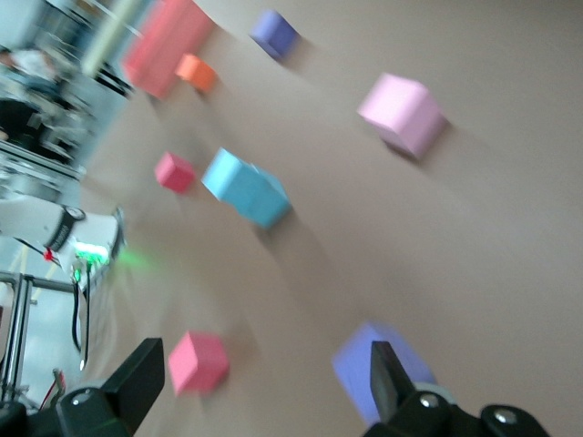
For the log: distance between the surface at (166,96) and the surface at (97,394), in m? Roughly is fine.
About 1.19 m, straight-line.
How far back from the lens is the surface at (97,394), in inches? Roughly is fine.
It's about 4 in away.
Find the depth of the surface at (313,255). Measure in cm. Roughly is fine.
About 50 cm.
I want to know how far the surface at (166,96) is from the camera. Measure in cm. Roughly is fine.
I'd say 114 cm.
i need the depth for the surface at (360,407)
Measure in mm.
It's about 319 mm away.
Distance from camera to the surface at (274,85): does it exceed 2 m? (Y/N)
N
